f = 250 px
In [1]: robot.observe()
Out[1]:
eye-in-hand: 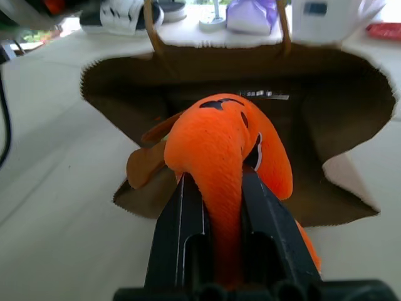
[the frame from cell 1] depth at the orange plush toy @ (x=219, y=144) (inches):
2.8
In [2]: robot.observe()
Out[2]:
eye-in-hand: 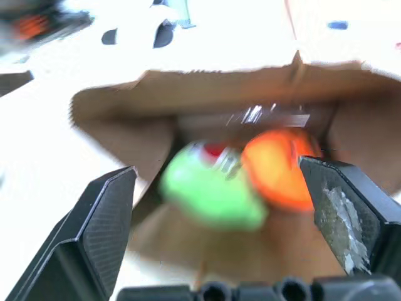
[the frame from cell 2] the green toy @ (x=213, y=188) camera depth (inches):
7.9
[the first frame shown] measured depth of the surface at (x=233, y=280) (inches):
2.5
